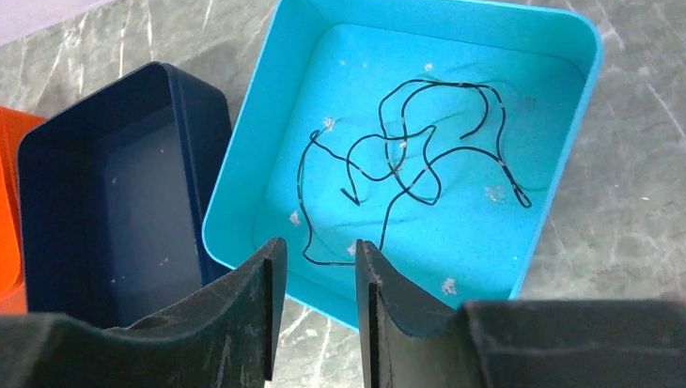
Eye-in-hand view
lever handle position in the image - Can't see any lever handle
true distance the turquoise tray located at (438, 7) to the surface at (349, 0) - 58 mm
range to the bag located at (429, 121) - No bag visible
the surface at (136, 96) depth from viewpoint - 328 mm
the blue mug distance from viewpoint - Blue mug not visible
